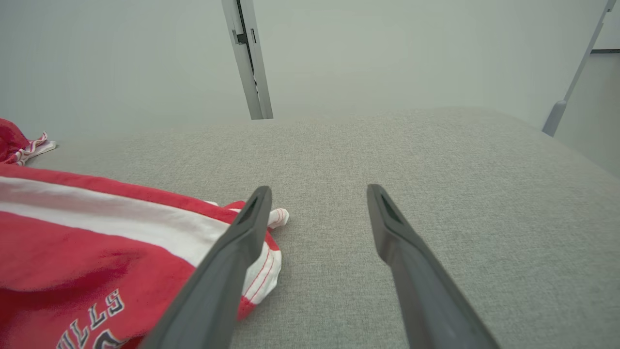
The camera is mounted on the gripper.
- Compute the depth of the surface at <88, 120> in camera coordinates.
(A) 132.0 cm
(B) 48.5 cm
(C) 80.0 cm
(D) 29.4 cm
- (C) 80.0 cm
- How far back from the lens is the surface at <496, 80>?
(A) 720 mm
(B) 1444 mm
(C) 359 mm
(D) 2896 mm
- (A) 720 mm
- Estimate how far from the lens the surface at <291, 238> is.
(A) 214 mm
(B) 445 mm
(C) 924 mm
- (A) 214 mm
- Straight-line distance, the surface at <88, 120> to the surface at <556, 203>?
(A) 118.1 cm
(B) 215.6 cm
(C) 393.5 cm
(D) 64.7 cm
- (A) 118.1 cm
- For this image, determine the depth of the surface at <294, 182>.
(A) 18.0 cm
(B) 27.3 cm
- (B) 27.3 cm
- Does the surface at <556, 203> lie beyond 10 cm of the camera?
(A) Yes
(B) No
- (A) Yes
